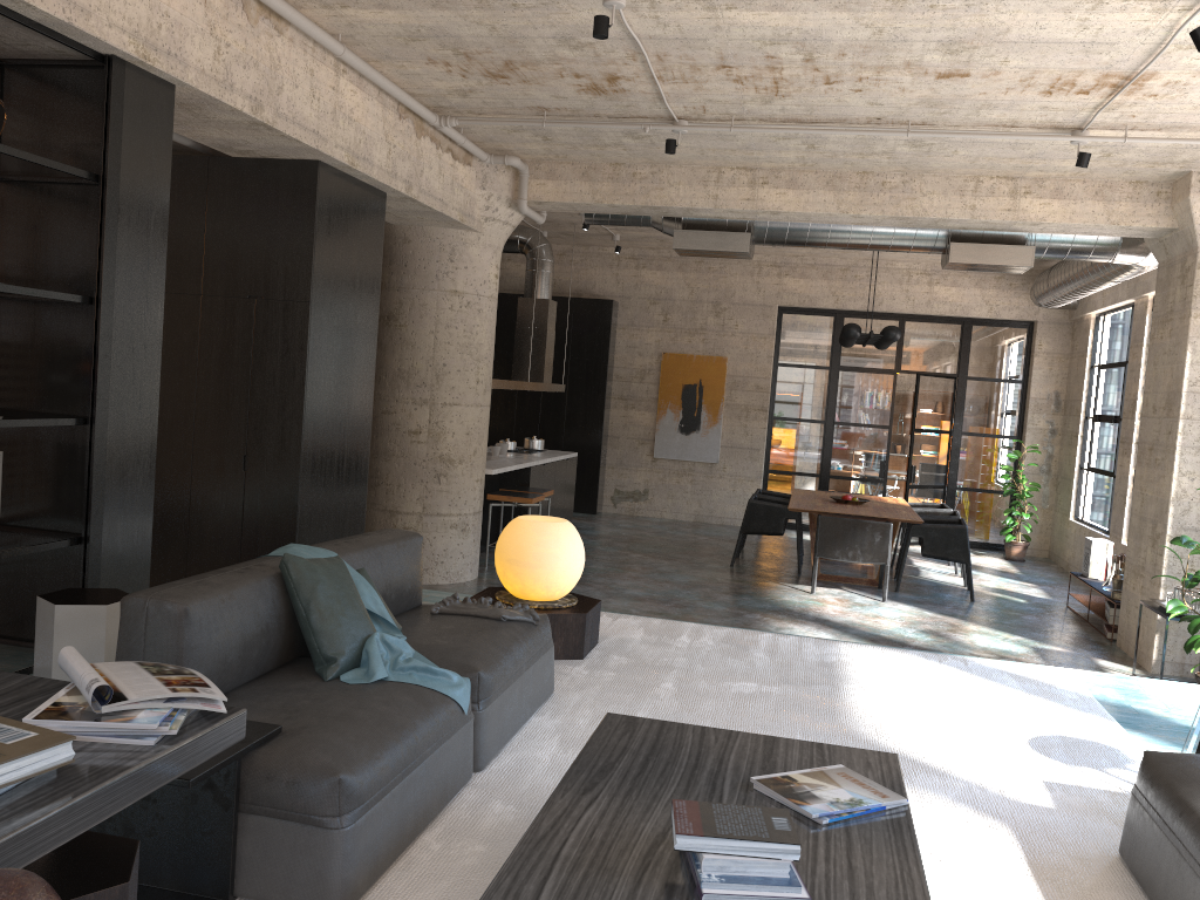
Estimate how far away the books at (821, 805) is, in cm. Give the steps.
Endpoints: (755, 789), (908, 802)
Physical size ≈ 40.6 cm
Size in pixels = √((908 − 755)² + (802 − 789)²) = 154 px
Focal length ≈ 1040 px
Depth = focal length × physical size / size in pixels = 1040 × 40.6 / 154 = 274.2 cm
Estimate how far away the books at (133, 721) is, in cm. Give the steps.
Endpoints: (64, 729), (181, 724)
Physical size ≈ 25.2 cm
Size in pixels = √((181 − 64)² + (729 − 724)²) = 117 px
Depth = focal length × physical size / size in pixels = 1040 × 25.2 / 117 = 224.0 cm
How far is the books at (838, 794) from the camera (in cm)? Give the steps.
Endpoints: (751, 778), (907, 805)
Physical size ≈ 41.8 cm
Size in pixels = √((907 − 751)² + (805 − 778)²) = 158 px
Depth = focal length × physical size / size in pixels = 1040 × 41.8 / 158 = 275.1 cm
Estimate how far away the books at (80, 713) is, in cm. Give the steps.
Endpoints: (23, 721), (176, 710)
Physical size ≈ 32.6 cm
Size in pixels = √((176 − 23)² + (721 − 710)²) = 153 px
Depth = focal length × physical size / size in pixels = 1040 × 32.6 / 153 = 221.6 cm
